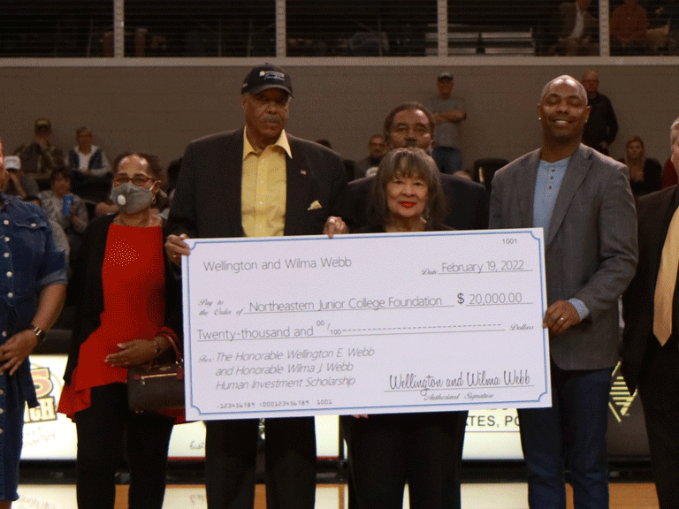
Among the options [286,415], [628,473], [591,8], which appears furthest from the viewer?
[591,8]

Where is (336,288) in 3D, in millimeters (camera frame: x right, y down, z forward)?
(-9, 117, 4626)

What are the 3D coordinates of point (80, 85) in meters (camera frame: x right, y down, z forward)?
(-2.95, -1.93, 15.59)

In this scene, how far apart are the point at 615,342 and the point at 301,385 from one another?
1125 mm

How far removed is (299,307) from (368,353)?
0.93 feet

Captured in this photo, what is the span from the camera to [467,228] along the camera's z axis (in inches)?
196

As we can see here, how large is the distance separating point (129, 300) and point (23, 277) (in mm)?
404

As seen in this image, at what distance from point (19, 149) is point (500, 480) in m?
8.88

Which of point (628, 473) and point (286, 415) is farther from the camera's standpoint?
point (628, 473)

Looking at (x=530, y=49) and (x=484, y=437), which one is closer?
(x=484, y=437)

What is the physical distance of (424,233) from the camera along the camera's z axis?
15.0 ft

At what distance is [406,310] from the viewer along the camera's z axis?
4.60m

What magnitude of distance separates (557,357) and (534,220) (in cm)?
50

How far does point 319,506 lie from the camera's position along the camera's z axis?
7184 mm

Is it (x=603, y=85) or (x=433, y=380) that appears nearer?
(x=433, y=380)

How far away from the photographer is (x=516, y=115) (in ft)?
50.2

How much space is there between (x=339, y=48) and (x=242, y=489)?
11.1 metres

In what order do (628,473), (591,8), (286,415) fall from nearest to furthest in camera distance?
(286,415) < (628,473) < (591,8)

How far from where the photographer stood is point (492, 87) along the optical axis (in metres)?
15.3

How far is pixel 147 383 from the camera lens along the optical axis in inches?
183

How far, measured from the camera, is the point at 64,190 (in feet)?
41.3

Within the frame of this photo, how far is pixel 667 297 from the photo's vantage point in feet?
15.3

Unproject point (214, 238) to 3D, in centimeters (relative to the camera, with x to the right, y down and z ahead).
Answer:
(-44, -6, 476)
